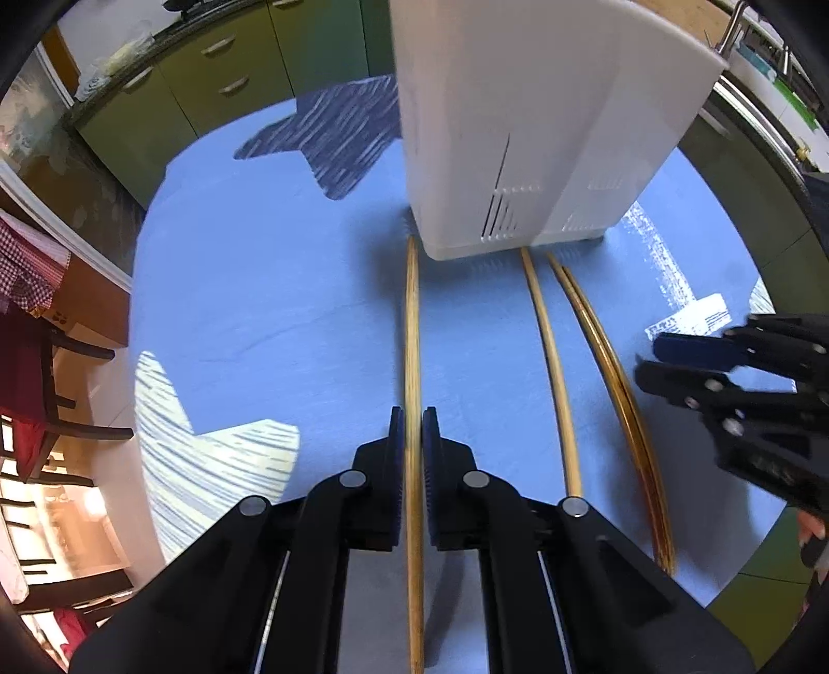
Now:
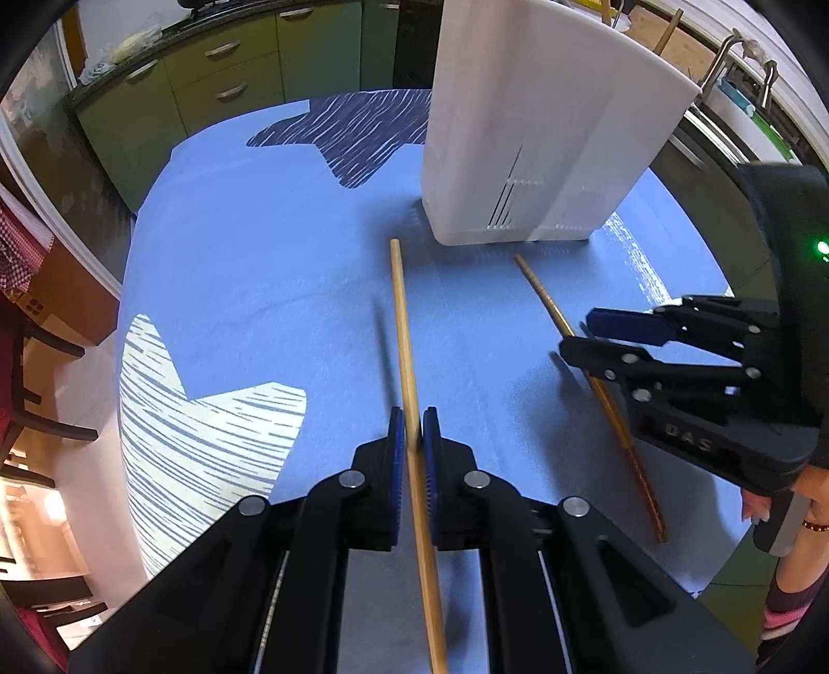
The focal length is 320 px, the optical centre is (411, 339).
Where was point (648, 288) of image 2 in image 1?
[670, 289]
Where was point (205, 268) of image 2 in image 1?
[199, 300]
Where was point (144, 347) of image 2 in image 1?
[152, 384]
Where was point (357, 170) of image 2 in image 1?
[344, 177]
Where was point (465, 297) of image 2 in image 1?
[459, 319]
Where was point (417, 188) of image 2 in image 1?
[405, 195]
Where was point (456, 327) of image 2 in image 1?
[448, 355]
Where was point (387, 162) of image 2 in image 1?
[376, 164]
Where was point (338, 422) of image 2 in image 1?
[329, 457]
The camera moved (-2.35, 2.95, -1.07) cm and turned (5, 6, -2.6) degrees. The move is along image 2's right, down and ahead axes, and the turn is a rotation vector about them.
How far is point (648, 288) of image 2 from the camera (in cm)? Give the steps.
Same point in image 1: (670, 289)
Lens distortion: too large to triangulate
Depth by eye ~ 21.0 cm
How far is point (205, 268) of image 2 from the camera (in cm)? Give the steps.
Same point in image 1: (199, 300)
Lens distortion: too large to triangulate
Depth by eye ~ 17.9 cm
